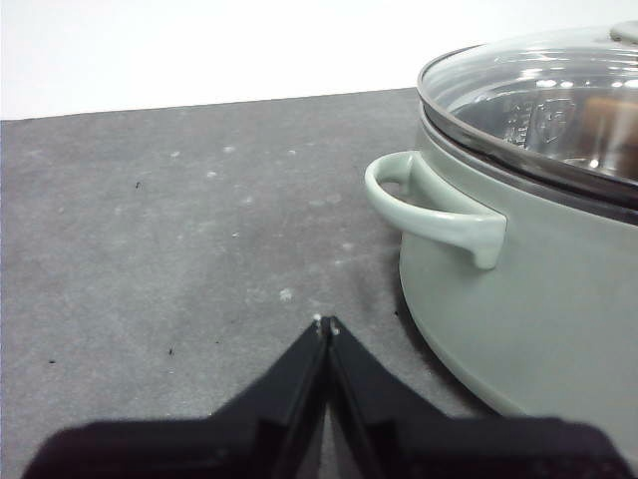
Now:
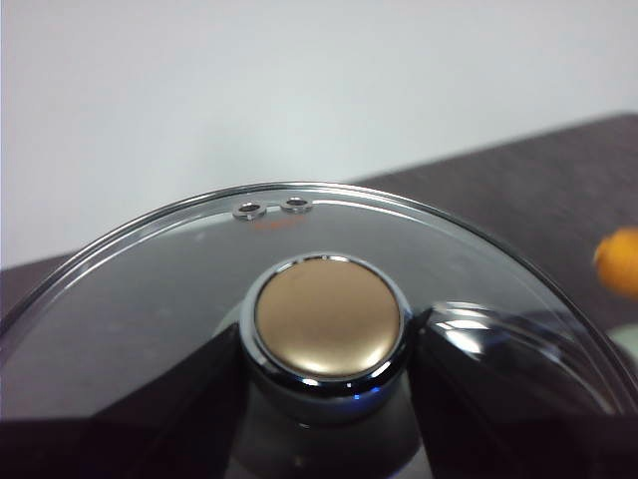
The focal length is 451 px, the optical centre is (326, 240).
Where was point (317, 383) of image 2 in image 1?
moved
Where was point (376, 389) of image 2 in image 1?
moved
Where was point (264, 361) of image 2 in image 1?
moved
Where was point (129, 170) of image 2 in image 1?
out of view
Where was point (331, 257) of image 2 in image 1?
moved
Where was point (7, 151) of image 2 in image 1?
out of view
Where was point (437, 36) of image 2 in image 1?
out of view
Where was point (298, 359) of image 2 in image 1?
out of view
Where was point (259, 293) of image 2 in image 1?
moved
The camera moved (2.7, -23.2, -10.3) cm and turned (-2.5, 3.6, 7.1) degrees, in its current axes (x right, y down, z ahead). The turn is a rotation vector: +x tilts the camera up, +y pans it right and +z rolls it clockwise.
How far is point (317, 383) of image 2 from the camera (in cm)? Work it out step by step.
Match in image 1: it moved, so can't triangulate
Depth by eye ≈ 9.7 cm
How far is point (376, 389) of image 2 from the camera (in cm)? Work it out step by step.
Match in image 1: it moved, so can't triangulate
Depth by eye ≈ 9.9 cm
